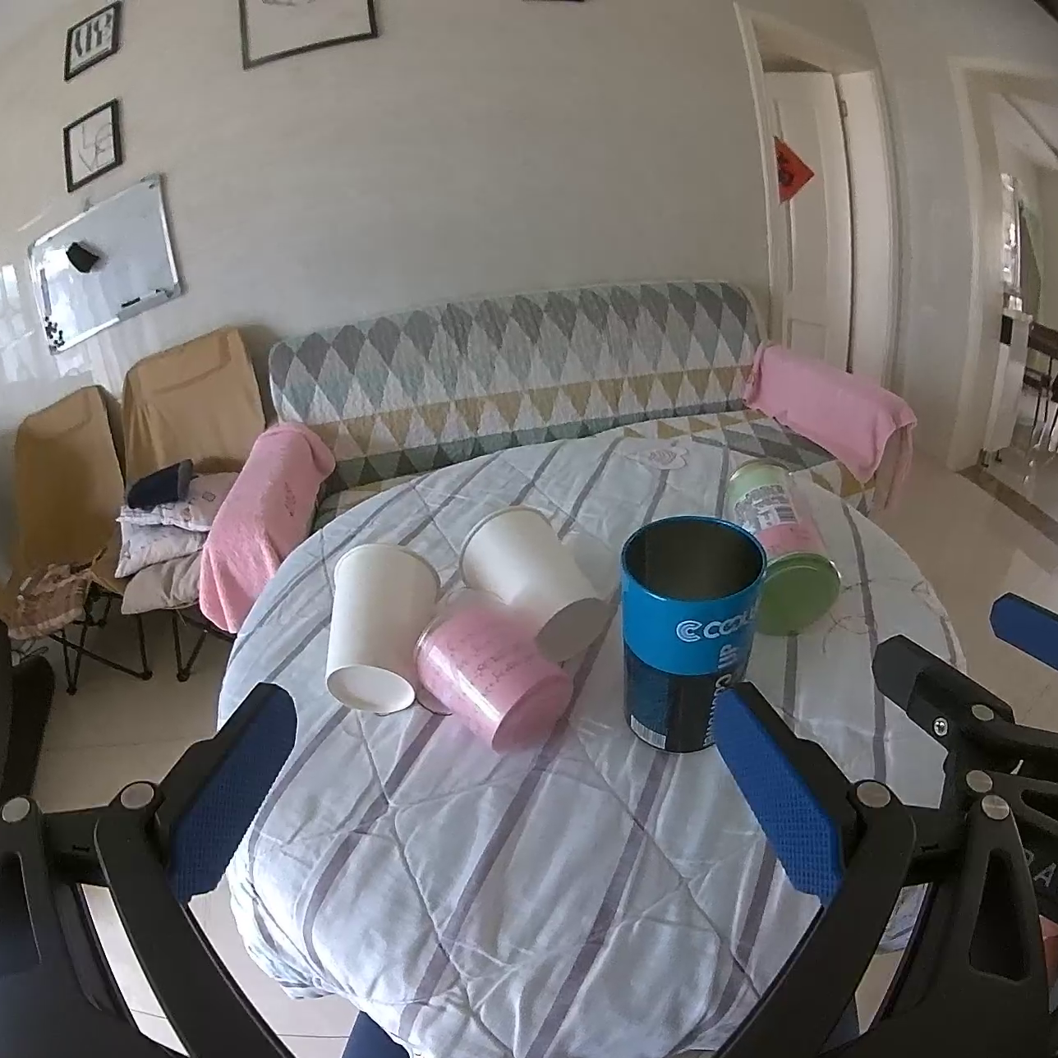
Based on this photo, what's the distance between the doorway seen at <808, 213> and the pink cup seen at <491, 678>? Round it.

291 cm.

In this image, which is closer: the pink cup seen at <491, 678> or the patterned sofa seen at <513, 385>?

The pink cup.

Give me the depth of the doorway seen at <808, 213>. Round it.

187 cm.

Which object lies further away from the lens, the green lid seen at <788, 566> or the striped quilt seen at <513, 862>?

The green lid.

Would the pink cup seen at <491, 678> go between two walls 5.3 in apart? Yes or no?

Yes.

